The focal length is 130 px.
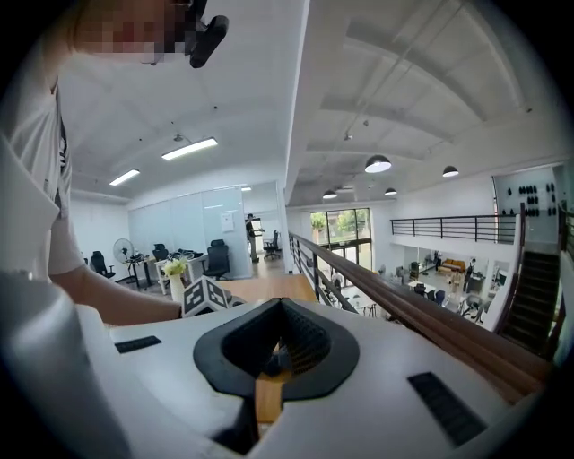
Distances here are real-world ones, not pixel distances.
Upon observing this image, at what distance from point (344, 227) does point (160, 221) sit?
8.05 m

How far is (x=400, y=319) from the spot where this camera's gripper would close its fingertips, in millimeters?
370

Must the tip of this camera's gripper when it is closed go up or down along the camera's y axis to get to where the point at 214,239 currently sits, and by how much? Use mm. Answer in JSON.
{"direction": "down", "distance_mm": 211}

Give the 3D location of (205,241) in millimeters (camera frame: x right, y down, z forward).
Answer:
(-2155, 316, 3317)

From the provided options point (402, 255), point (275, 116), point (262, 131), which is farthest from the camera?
point (402, 255)

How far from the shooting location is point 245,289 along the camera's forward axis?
3.317ft

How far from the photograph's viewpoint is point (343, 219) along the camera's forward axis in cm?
718.7

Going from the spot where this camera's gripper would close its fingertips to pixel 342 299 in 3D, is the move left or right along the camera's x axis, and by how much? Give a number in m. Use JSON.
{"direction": "right", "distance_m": 0.327}

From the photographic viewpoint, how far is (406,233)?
19.588 ft

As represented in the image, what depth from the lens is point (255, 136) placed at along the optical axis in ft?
10.06

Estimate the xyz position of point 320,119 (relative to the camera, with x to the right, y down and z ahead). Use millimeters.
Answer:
(804, -2614, 2663)

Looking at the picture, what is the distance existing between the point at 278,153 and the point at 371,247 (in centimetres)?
714.5

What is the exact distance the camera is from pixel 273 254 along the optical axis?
201.52 inches

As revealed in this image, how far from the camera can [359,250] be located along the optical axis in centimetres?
723.4

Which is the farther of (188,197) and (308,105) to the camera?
(188,197)

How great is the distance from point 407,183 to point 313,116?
7115 mm

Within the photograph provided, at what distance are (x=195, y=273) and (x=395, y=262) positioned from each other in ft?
32.10

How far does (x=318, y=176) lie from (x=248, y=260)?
15.360 ft

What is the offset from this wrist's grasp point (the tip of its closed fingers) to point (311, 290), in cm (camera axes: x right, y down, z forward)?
(17.6, 36.2, 76.4)

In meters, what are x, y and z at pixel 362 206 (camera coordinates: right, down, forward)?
(4.323, -1.317, 7.101)

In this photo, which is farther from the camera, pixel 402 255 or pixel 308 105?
pixel 402 255

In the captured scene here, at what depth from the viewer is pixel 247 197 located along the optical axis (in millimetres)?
3701

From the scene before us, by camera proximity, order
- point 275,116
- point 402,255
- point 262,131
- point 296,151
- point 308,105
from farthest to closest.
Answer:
point 402,255
point 262,131
point 275,116
point 296,151
point 308,105

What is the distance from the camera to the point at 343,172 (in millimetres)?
5469

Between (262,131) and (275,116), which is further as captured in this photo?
(262,131)

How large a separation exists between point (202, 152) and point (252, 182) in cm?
175.0

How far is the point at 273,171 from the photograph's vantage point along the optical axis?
3378 millimetres
